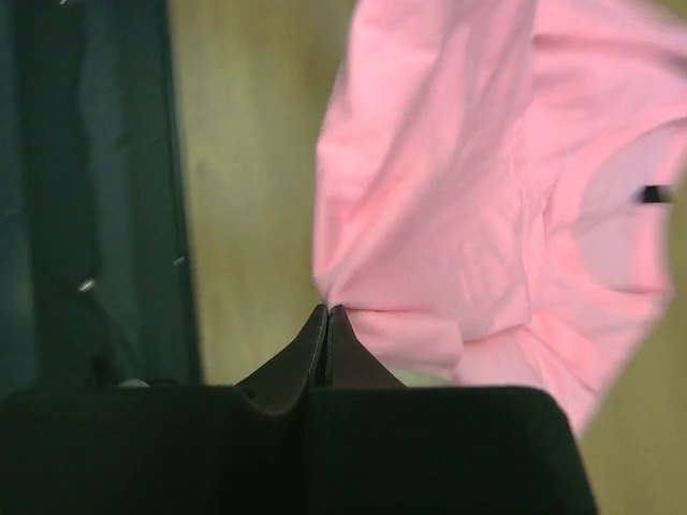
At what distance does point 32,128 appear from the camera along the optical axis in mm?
347

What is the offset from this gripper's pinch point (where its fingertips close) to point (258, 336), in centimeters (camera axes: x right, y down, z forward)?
(-6.6, 4.3, 19.4)

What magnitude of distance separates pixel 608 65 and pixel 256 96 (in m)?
0.285

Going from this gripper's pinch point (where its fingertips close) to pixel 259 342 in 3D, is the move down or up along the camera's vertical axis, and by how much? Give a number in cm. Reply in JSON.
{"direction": "down", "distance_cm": 4.8}

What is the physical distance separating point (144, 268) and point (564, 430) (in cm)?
36.1

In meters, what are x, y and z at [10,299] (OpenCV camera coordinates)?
(-0.275, 0.033, 0.340)

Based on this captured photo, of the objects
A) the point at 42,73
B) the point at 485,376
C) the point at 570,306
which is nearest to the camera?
the point at 485,376

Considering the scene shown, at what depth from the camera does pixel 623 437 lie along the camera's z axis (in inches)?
13.57

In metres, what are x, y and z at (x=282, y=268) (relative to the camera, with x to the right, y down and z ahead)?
(-0.052, 0.007, 0.346)

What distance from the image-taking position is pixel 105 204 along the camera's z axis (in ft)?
1.134

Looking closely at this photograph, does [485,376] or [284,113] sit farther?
[284,113]

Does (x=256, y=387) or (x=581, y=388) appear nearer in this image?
(x=256, y=387)

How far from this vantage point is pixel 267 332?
0.344 meters

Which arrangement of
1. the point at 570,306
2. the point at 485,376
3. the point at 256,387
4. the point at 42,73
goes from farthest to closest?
the point at 42,73
the point at 570,306
the point at 485,376
the point at 256,387

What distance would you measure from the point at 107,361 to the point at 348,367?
1.052 ft

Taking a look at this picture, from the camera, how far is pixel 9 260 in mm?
342

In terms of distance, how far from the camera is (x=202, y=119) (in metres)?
0.351

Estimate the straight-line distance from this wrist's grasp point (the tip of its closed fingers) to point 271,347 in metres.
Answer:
0.208

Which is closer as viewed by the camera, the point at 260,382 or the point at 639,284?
the point at 260,382

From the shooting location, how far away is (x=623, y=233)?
33.5cm

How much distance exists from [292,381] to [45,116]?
0.386 m

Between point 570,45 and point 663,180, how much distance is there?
0.134 m

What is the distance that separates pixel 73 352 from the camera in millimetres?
339

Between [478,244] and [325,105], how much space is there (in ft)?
0.579

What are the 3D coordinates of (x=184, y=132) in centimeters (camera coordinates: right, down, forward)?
(-13.6, -10.6, 35.0)

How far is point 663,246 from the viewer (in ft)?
1.152

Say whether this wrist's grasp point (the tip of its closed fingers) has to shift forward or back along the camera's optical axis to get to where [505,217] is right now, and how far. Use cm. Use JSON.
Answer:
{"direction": "forward", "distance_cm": 14.3}
